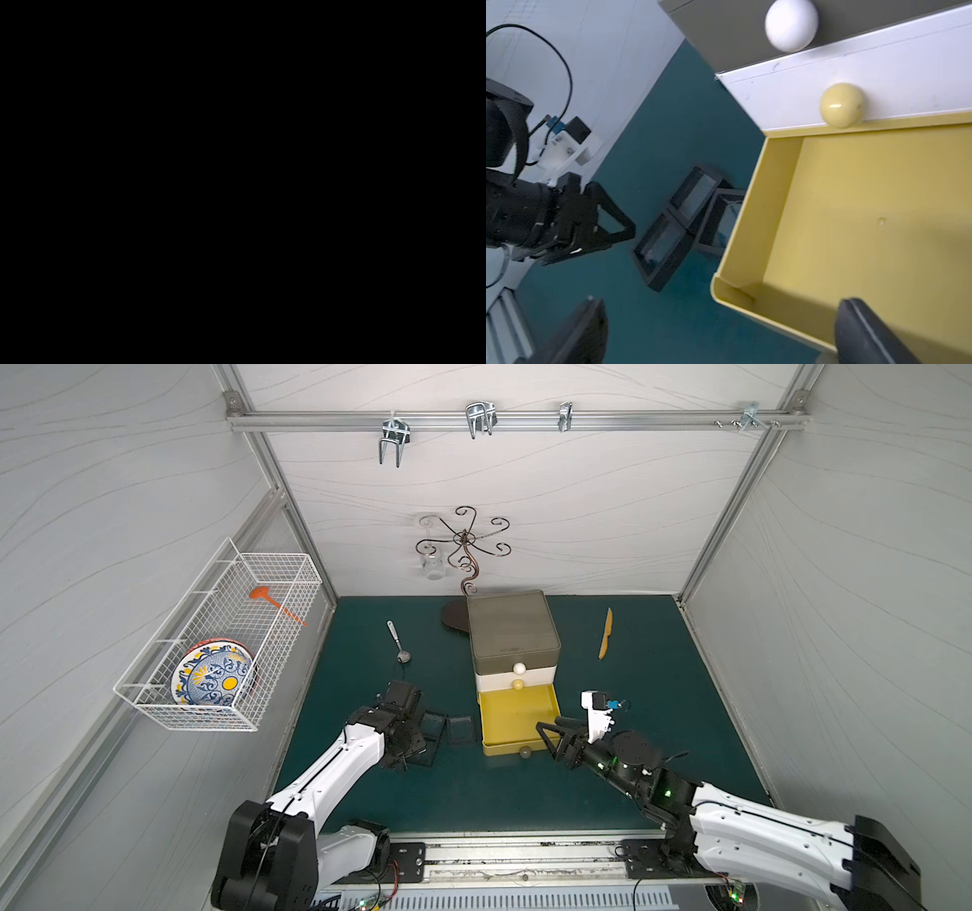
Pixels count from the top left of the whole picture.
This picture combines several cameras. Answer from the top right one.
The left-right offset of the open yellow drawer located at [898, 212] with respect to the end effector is one hundred forty-one millimetres right.
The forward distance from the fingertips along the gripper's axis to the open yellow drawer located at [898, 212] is one hundred forty-four millimetres.
